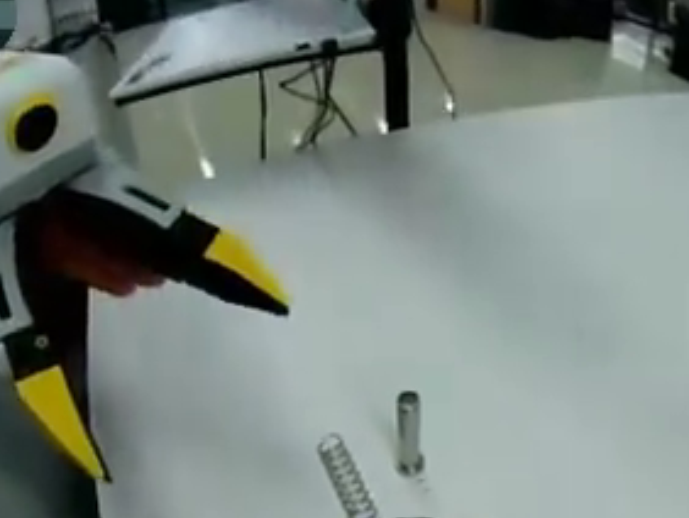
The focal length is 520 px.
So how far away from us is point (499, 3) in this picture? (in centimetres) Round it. About 440 cm.
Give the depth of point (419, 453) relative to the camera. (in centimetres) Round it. About 26 cm.
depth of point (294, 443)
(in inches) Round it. About 11 in.
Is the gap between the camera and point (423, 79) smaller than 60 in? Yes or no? No.
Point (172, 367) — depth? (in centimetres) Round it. About 35 cm.
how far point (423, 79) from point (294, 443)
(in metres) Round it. About 3.23 m.
